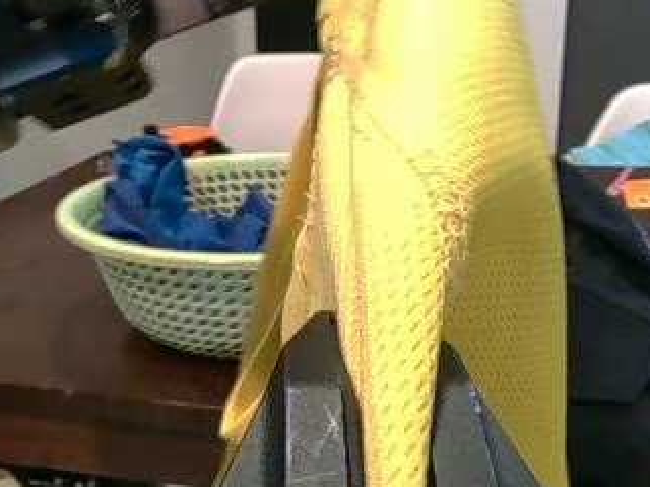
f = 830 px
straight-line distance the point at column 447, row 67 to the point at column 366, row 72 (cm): 1.0
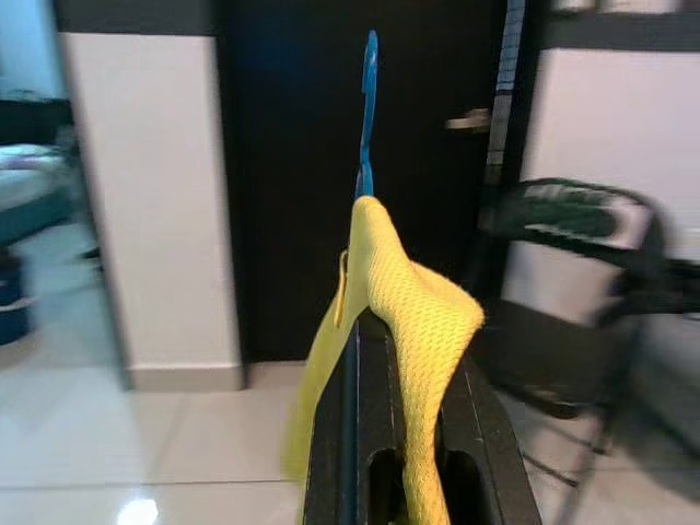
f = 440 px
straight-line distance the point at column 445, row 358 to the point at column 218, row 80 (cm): 107.1
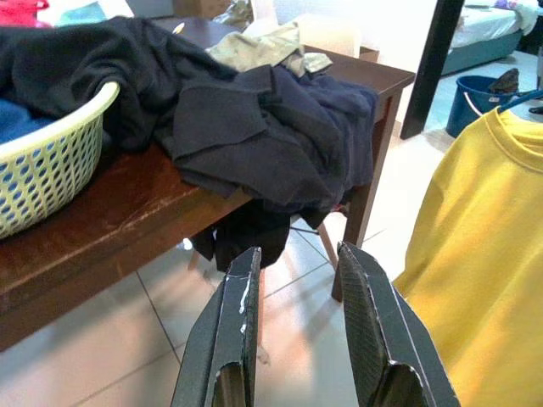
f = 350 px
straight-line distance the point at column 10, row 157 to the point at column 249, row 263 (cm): 21.8
